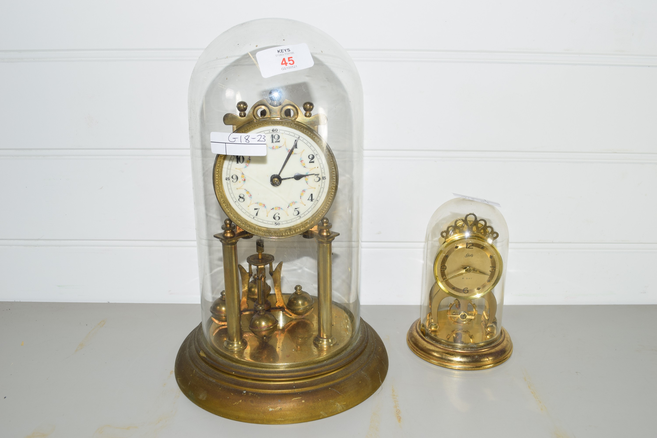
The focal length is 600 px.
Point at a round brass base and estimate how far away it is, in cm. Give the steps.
Pixel: (281, 384)
Endpoints: (179, 384), (384, 378)
Apparent size = √((384 - 179)² + (384 - 378)²) = 205 px
Real size ≈ 16.4 cm
Distance = focal length × real size / apparent size = 600 × 16.4 / 205 = 48.0 cm
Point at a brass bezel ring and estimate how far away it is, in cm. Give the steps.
Pixel: (292, 228)
Endpoints: (228, 216), (330, 149)
Apparent size = √((330 - 228)² + (216 - 149)²) = 122 px
Real size ≈ 9.8 cm
Distance = focal length × real size / apparent size = 600 × 9.8 / 122 = 48.2 cm
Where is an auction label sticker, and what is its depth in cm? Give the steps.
Pixel: (284, 59)
Endpoints: (257, 64), (312, 55)
Apparent size = √((312 - 257)² + (64 - 55)²) = 56 px
Real size ≈ 4.4 cm
Distance = focal length × real size / apparent size = 600 × 4.4 / 56 = 47.1 cm
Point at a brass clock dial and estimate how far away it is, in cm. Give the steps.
Pixel: (278, 181)
Endpoints: (226, 213), (330, 150)
Apparent size = √((330 - 226)² + (213 - 150)²) = 122 px
Real size ≈ 9.7 cm
Distance = focal length × real size / apparent size = 600 × 9.7 / 122 = 47.7 cm
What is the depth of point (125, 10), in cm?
58.8
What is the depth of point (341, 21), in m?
0.585
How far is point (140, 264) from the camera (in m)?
0.667
